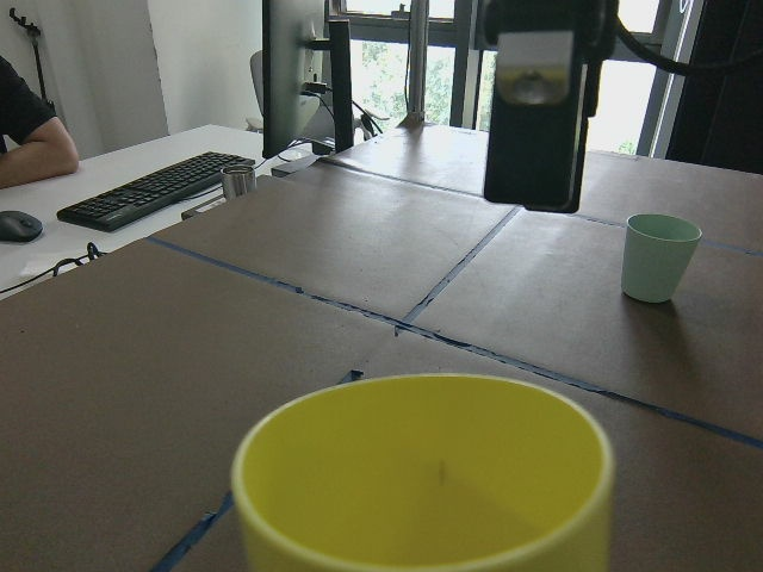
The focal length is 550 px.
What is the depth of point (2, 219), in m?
0.93
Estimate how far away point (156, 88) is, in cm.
206.0
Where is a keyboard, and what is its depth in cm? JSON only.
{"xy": [155, 191], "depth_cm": 110.7}
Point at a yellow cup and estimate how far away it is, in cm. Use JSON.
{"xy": [422, 473], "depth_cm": 13.3}
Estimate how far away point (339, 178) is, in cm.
98.6
